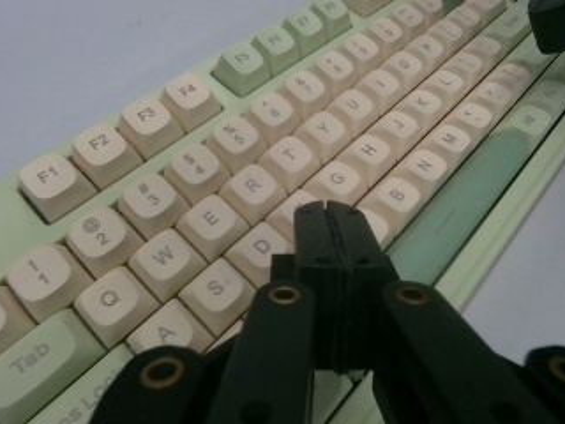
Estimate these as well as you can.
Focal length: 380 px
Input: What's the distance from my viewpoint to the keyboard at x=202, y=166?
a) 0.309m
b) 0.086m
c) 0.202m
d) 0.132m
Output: d
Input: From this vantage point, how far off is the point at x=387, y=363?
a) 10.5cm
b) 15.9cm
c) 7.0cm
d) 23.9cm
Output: c
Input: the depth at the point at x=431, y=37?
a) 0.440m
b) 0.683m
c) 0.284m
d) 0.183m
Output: d
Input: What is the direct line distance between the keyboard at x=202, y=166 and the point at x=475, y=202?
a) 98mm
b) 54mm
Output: a
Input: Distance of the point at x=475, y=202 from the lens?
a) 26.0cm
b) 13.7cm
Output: b
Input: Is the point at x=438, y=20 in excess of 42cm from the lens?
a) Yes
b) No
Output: b
